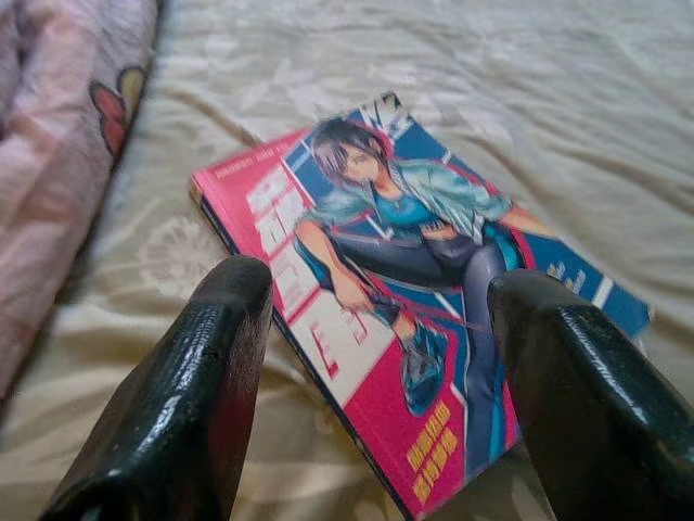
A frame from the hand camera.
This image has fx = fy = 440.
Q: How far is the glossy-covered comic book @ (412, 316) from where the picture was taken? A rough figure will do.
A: 20 cm.
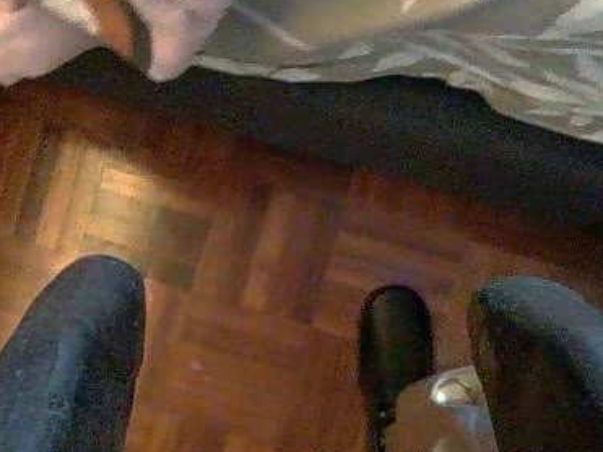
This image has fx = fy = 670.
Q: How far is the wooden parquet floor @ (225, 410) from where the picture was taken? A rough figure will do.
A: 65 cm.
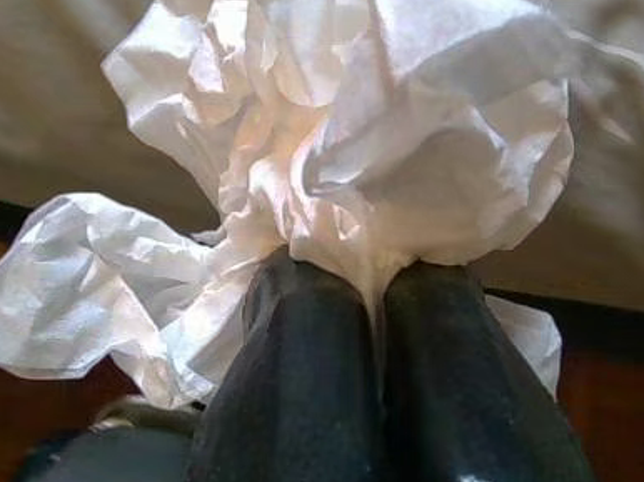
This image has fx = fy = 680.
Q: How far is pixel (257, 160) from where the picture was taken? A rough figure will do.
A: 10 cm.
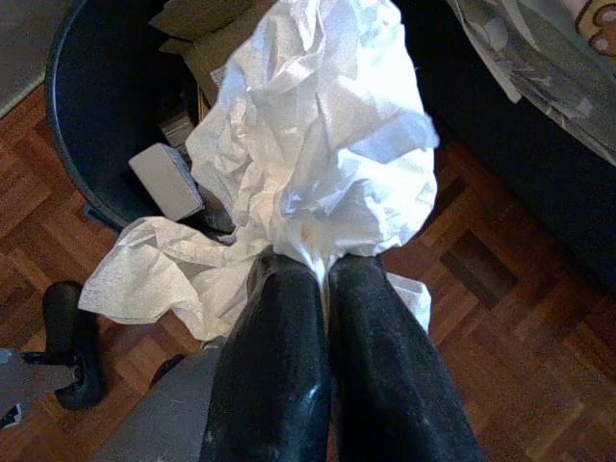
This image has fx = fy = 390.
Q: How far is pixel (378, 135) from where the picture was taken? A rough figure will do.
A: 7 cm.
